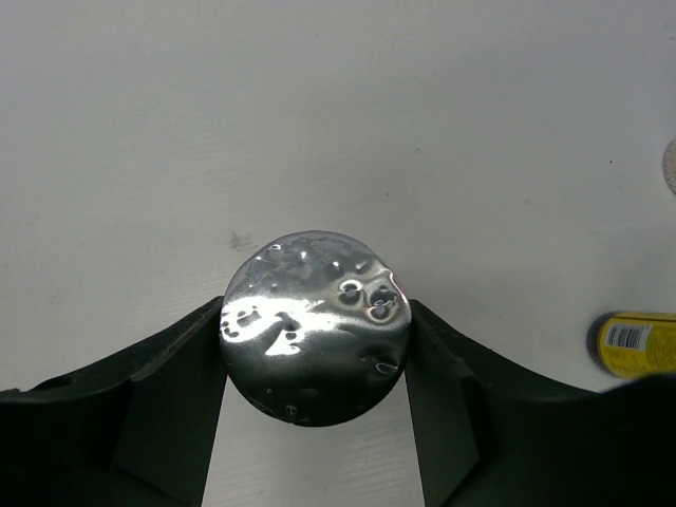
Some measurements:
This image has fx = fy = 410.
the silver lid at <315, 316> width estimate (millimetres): 55
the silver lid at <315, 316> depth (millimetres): 119
